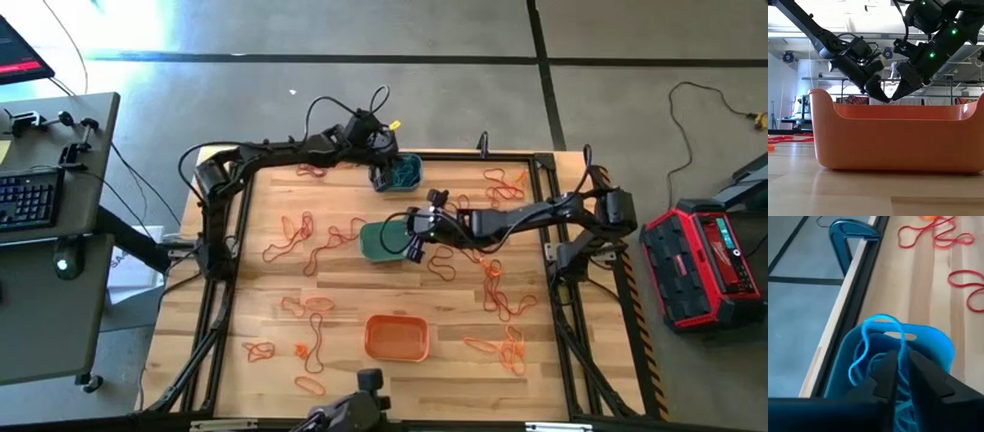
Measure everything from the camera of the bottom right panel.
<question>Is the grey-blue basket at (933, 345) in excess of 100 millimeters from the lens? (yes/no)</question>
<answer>Yes.</answer>
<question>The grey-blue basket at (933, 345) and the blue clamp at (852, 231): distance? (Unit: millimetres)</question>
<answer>255 millimeters.</answer>
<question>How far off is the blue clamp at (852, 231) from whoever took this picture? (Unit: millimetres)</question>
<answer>338 millimeters.</answer>
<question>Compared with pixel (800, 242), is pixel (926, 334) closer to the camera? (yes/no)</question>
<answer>Yes.</answer>
